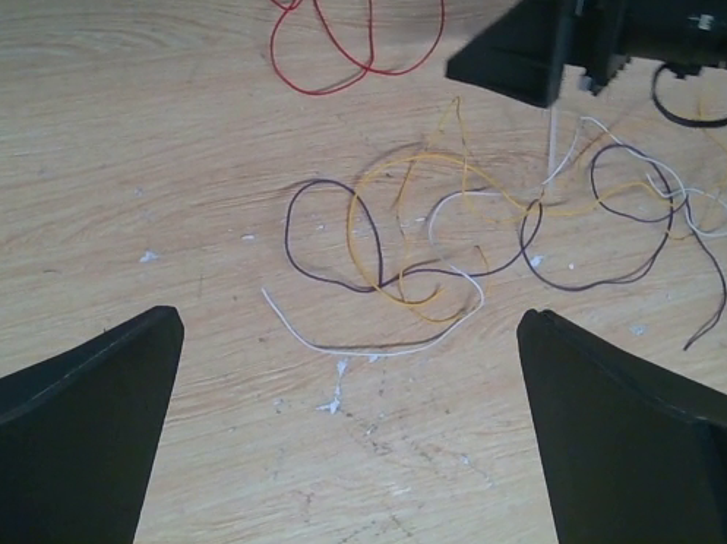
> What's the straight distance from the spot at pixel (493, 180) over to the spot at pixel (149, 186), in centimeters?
26.2cm
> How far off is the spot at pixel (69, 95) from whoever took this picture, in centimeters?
36.1cm
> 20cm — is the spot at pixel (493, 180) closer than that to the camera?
No
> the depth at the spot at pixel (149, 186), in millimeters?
374mm
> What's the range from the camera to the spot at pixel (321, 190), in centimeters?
41.4cm
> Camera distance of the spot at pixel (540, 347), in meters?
0.132m
